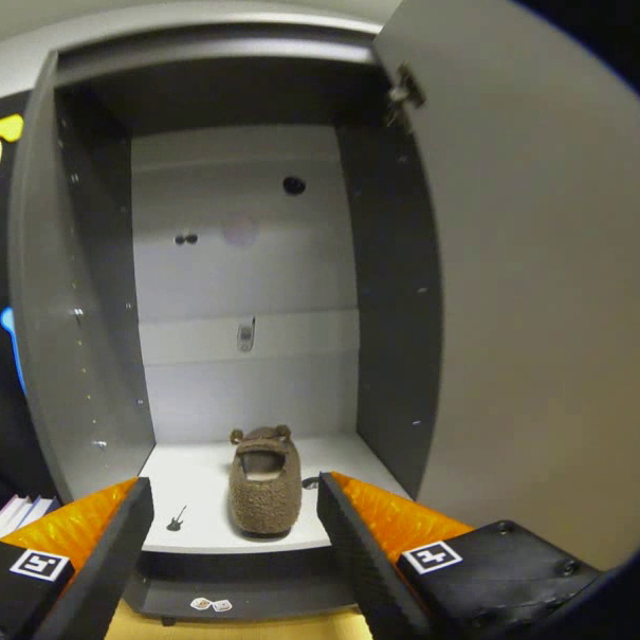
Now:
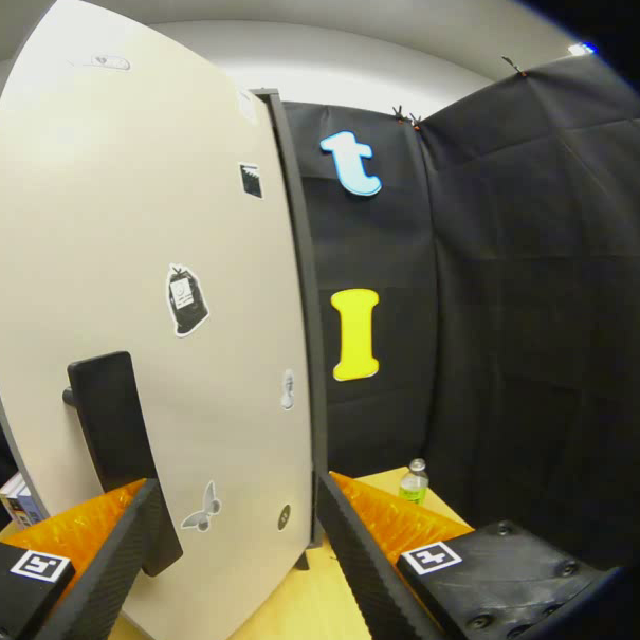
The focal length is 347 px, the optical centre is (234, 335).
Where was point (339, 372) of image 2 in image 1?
hidden
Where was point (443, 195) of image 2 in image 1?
hidden
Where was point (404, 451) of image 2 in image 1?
hidden
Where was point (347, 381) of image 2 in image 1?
hidden
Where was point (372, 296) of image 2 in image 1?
hidden
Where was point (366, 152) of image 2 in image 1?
hidden
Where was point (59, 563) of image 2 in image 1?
on the gripper
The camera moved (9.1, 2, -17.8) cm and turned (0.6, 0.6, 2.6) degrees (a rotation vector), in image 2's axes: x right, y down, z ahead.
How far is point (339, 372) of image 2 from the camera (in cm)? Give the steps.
In image 1: hidden, so can't triangulate
Depth ~ 94.8 cm
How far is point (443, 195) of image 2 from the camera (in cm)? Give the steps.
In image 1: hidden, so can't triangulate
Depth ~ 83.1 cm
